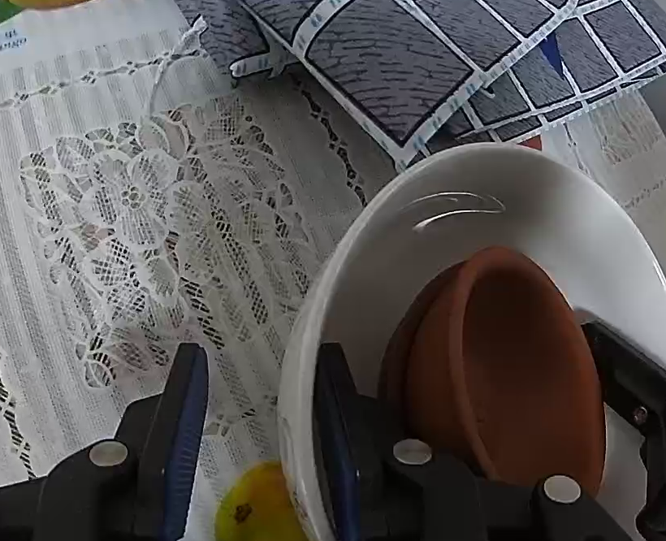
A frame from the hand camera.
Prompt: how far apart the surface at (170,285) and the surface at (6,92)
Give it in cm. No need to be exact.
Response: It comes to 9 cm.

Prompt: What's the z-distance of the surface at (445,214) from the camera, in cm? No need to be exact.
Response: 13 cm.

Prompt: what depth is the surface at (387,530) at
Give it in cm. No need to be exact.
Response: I'd say 7 cm.

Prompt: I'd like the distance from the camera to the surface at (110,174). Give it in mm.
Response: The surface at (110,174) sits about 138 mm away.

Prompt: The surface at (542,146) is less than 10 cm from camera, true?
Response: No.

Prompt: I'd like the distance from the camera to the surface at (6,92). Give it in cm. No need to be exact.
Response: The depth is 13 cm.

